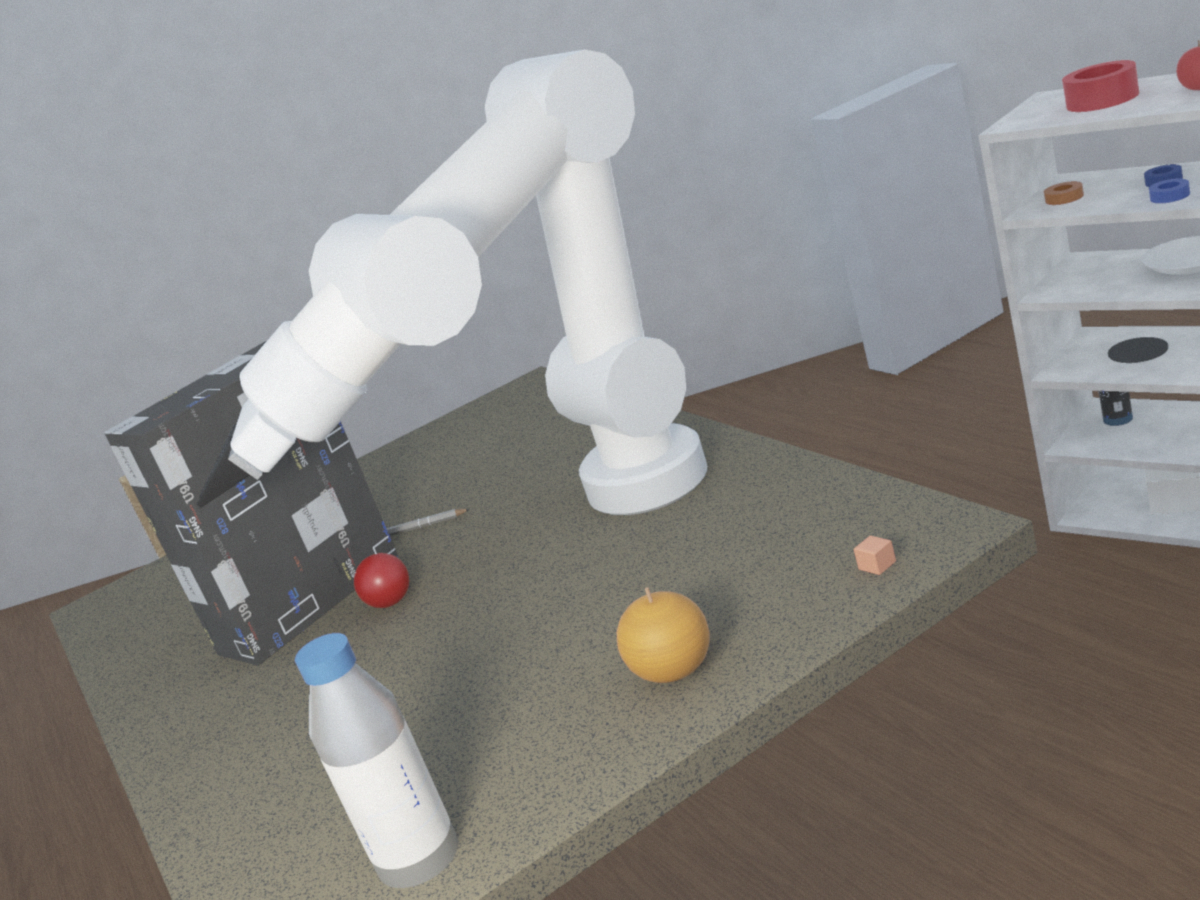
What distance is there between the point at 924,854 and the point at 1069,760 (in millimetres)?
269

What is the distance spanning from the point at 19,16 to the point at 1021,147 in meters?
2.360

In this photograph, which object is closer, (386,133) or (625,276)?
(625,276)

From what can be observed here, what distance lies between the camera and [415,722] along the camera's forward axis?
874 mm

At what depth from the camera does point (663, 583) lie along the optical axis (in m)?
0.942

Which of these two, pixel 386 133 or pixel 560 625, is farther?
pixel 386 133

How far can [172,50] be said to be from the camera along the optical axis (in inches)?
121.08

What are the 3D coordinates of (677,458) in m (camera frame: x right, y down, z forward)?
(0.065, 0.007, 1.050)

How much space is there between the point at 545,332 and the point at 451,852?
108.02 inches

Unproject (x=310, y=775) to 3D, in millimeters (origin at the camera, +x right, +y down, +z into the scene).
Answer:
(-198, 222, 855)

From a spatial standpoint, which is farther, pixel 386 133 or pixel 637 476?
pixel 386 133

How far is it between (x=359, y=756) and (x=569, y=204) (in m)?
0.479

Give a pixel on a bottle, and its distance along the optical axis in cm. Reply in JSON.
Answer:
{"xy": [375, 766], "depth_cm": 68.9}

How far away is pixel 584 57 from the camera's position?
940 mm

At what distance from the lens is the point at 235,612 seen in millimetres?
1001

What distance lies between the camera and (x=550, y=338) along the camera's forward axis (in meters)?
3.425

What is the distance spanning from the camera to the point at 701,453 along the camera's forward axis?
3.533 feet

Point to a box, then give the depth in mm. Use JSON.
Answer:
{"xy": [256, 529], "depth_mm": 1013}

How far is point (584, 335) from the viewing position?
1.020 metres
